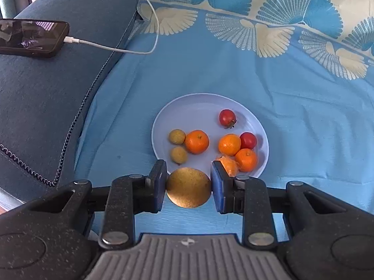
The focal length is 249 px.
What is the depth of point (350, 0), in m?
0.615
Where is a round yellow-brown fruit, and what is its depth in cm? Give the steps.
Location: (187, 187)
Edge pixels: (188, 167), (188, 208)
Size in the image = 208 - 167 = 41 px
True size ≈ 2.3 cm
Distance = focal length · true size / size in the image = 249 · 2.3 / 41 = 14.0 cm
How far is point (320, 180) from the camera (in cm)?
39.1
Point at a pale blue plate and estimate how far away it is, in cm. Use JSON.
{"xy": [197, 103], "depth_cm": 46.4}
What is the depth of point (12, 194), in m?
0.229
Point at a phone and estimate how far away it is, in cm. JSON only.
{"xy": [20, 38], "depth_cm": 29.4}
